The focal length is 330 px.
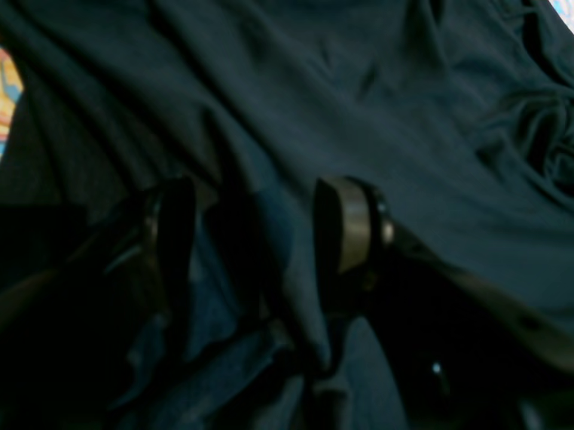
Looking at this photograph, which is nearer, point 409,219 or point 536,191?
point 409,219

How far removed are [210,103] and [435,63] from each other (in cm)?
14.5

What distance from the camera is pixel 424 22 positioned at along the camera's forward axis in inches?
7.67

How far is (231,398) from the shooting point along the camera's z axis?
0.429 ft

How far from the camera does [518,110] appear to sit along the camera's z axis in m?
0.234

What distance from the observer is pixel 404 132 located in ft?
0.618

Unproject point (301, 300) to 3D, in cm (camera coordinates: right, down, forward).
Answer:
(0.6, 3.8, 14.3)

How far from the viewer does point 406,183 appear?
18.5 cm

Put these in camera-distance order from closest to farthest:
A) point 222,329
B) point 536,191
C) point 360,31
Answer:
point 222,329 < point 360,31 < point 536,191

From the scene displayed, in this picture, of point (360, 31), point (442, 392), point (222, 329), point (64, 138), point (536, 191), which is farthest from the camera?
point (536, 191)

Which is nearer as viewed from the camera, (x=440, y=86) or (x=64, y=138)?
(x=64, y=138)

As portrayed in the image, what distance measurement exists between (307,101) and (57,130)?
107 mm

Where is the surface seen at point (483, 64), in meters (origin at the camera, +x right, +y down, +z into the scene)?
(0.129, -0.099, 0.224)

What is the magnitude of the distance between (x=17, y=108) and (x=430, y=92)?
0.210 metres

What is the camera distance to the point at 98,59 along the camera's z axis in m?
0.119

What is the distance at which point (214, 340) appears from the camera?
0.438 feet

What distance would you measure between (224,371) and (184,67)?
0.127m

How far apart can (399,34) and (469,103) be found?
0.217 ft

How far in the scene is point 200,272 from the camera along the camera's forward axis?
13.3cm

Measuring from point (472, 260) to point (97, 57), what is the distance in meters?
0.216

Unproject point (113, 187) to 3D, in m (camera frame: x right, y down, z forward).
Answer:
(-0.066, -0.010, 0.119)

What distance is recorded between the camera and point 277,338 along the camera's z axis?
143mm

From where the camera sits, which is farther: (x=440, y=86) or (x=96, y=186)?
(x=440, y=86)
